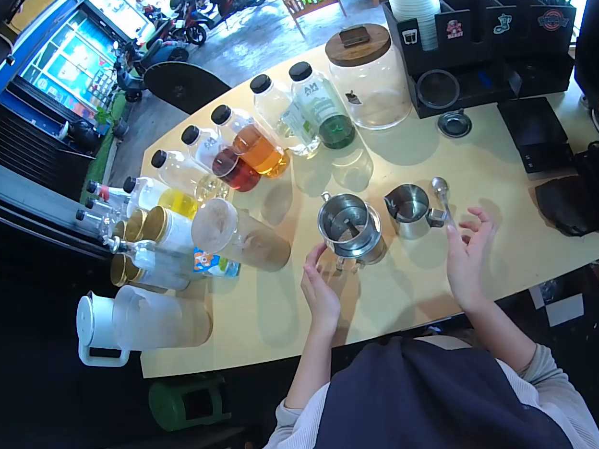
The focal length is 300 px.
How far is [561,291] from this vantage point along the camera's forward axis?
29.62 inches

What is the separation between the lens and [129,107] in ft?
14.40

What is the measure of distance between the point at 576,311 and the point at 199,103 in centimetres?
169.0

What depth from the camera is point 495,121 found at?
1.636ft

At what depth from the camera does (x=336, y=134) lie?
636mm

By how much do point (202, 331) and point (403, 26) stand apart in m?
0.77

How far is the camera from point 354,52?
460mm

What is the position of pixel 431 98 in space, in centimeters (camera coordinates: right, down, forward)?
(27.9, -29.4, 57.4)

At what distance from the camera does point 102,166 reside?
13.411 feet

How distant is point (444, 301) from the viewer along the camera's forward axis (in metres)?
0.45

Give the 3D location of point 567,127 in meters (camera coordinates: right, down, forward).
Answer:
(0.547, -0.234, 0.409)

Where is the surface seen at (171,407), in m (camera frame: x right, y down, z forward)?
(-0.711, 0.887, 1.197)

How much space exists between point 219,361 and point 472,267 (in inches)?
22.78

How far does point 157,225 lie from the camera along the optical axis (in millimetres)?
609

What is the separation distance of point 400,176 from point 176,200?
0.57m

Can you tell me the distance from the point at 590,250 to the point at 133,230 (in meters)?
1.02

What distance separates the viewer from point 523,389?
185mm
